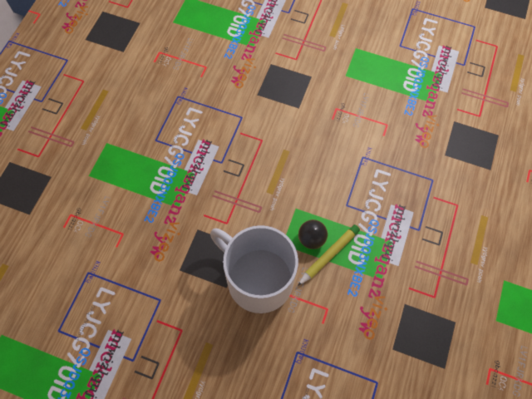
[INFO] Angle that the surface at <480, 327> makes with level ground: 0 deg
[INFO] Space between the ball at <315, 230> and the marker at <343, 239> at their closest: 1 centimeter
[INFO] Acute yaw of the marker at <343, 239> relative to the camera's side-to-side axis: 44 deg
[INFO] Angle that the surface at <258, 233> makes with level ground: 90 deg
